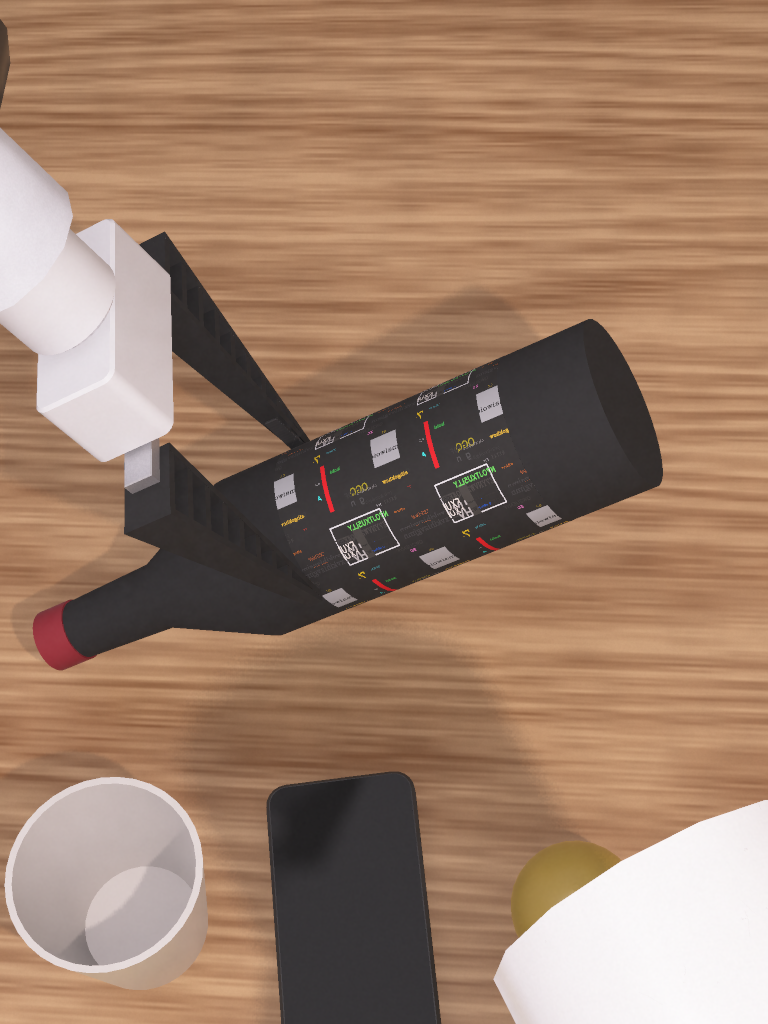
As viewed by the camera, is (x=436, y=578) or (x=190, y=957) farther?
(x=436, y=578)

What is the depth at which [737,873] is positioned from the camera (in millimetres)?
450

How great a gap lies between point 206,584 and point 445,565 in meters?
0.107

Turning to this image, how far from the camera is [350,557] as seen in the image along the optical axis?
0.787 m

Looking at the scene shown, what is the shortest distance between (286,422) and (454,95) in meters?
0.318

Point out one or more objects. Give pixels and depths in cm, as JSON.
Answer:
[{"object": "bottle", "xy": [400, 496], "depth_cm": 77.2}]

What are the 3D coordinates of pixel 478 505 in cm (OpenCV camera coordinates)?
(3.9, -0.3, 76.5)

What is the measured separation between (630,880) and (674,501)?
1.601 ft

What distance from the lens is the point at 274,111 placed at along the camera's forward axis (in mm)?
1067

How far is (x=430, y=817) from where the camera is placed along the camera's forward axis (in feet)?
2.812

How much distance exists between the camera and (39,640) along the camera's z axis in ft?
2.847

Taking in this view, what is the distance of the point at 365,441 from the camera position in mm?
786

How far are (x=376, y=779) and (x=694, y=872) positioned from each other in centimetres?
41.8

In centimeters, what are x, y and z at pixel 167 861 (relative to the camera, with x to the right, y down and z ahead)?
(-9.9, 16.0, 84.5)

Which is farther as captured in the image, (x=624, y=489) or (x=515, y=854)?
(x=515, y=854)

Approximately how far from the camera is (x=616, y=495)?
764mm

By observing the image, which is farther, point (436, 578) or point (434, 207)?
point (434, 207)

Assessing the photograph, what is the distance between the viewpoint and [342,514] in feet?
2.566
